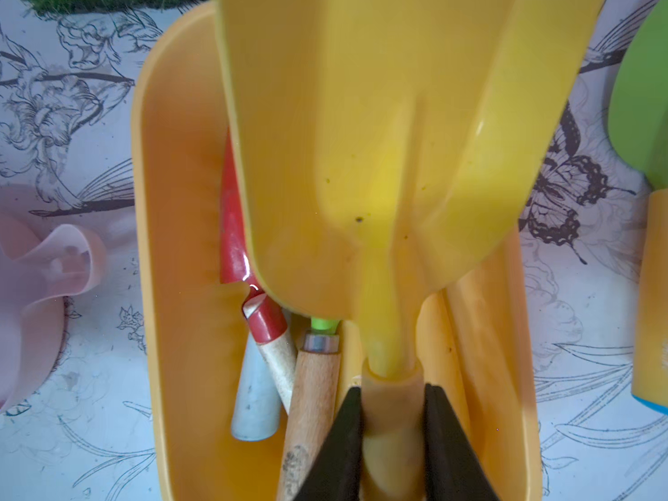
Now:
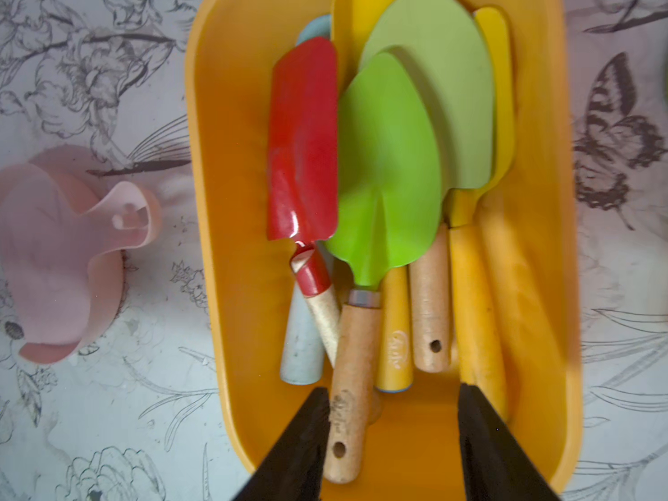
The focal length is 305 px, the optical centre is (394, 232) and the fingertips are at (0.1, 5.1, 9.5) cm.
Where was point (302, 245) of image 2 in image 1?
[256, 289]
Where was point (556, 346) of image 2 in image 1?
[512, 384]
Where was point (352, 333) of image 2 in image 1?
[306, 381]
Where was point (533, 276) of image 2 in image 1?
[490, 313]
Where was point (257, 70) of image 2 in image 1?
[212, 112]
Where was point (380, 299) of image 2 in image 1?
[339, 343]
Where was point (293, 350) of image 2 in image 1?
[245, 401]
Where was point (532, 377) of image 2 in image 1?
[494, 419]
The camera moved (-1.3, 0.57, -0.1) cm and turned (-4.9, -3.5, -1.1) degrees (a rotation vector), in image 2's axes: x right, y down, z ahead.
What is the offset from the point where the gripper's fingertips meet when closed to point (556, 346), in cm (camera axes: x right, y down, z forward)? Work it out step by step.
In image 1: (512, 384)
Lens distortion: small
Without the rotation = (512, 384) rotated by (4.9, 3.5, 1.1) degrees = (526, 358)
Shift in x = 526 - 556 = -30 px
Pixels from centre = 526 - 394 = 132 px
Depth = (focal length * move right - pixels from centre * move ahead) / shift = (305 * (-1.3) - 132 * (-0.1)) / (-30) = (-396.5 - (-13.2)) / (-30) = -383.3 / (-30) = 12.8 cm
Right of the camera: about 6.8 cm
Down from the camera: about 4.5 cm
Offset = (right, down, depth) - fingertips = (6.8, 4.5, 12.8) - (0.1, 5.1, 9.5) = (6.7, -0.6, 3.3) cm
Is that point where the fingertips would close? no
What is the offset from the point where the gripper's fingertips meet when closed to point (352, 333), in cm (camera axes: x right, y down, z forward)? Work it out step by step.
In image 1: (306, 381)
Lens distortion: small
Without the rotation = (306, 381) rotated by (4.9, 3.5, 1.1) degrees = (326, 346)
Shift in x = 326 - 352 = -26 px
Pixels from centre = 326 - 394 = -68 px
Depth = (focal length * move right - pixels from centre * move ahead) / shift = (305 * (-1.3) - (-68) * (-0.1)) / (-26) = (-396.5 - 6.8) / (-26) = -403.3 / (-26) = 15.5 cm
Right of the camera: about -2.2 cm
Down from the camera: about 4.8 cm
Offset = (right, down, depth) - fingertips = (-2.2, 4.8, 15.5) - (0.1, 5.1, 9.5) = (-2.3, -0.3, 6.0) cm
Is that point where the fingertips would close? no
